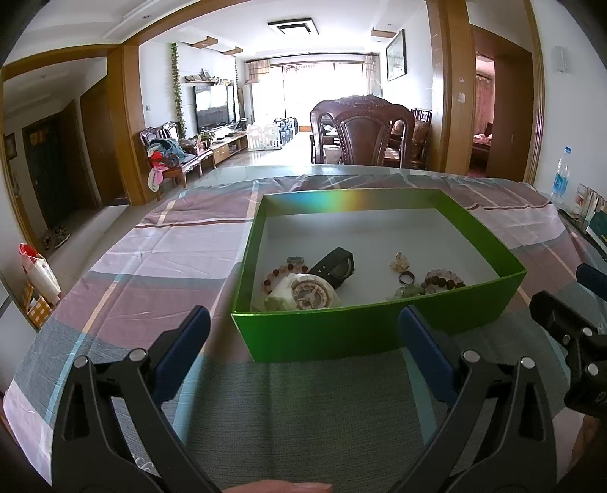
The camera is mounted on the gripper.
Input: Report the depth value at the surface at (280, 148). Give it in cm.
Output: 460.9 centimetres.
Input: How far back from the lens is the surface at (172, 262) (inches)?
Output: 12.4 inches.
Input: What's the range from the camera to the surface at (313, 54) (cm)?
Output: 441.4 centimetres.
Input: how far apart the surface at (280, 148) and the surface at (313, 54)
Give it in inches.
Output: 109.8 inches.
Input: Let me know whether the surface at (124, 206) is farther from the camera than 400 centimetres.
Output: No.
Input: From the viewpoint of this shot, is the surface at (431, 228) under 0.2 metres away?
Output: No.
